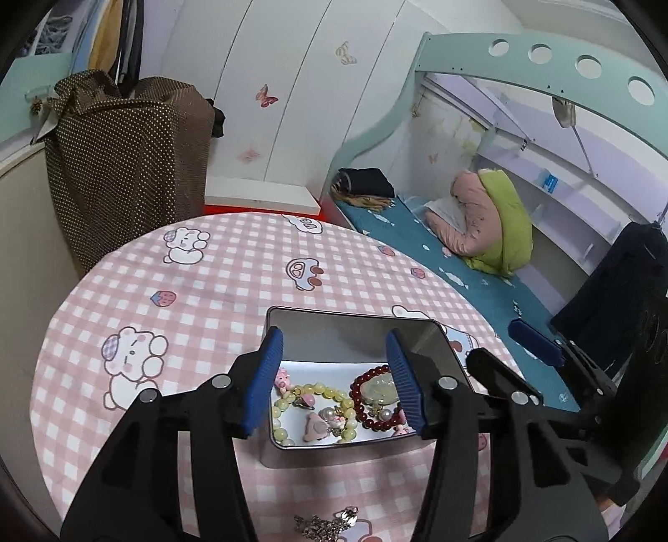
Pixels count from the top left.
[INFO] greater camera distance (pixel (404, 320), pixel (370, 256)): Pixel (370, 256)
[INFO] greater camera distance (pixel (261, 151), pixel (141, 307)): Pixel (261, 151)
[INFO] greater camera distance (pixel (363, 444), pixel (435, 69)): Pixel (435, 69)
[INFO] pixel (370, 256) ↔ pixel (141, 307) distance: 32.2 cm
